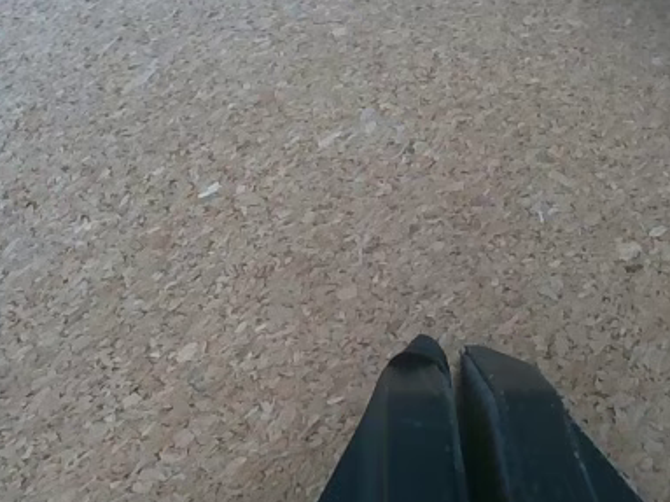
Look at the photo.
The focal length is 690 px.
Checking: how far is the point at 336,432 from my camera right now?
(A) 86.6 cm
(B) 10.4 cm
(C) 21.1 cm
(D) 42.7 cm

(B)

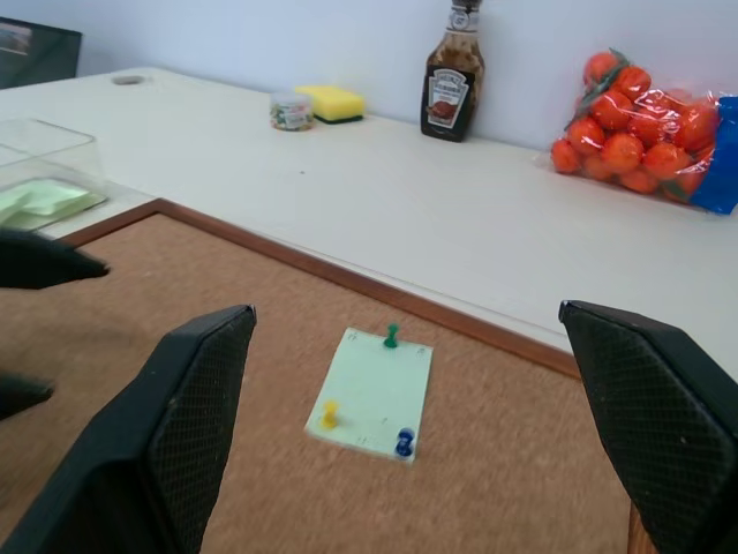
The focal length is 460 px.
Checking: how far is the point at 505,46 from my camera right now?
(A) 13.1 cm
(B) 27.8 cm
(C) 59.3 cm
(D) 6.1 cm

(C)

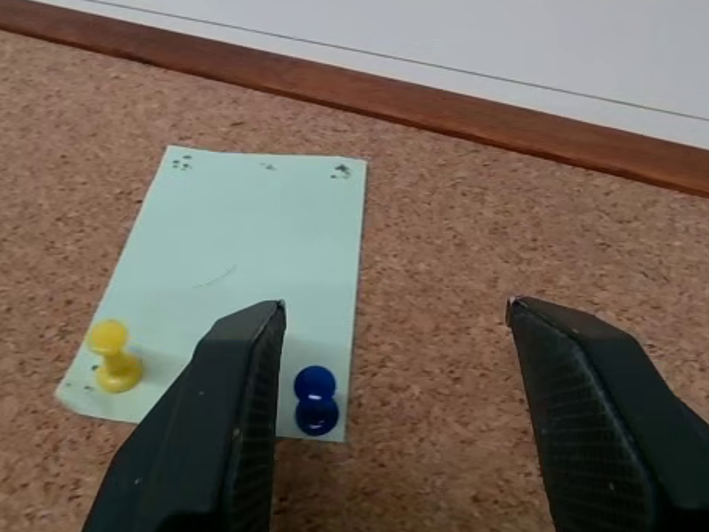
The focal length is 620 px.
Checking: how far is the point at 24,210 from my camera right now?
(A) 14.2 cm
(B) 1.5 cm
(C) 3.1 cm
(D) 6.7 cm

(A)

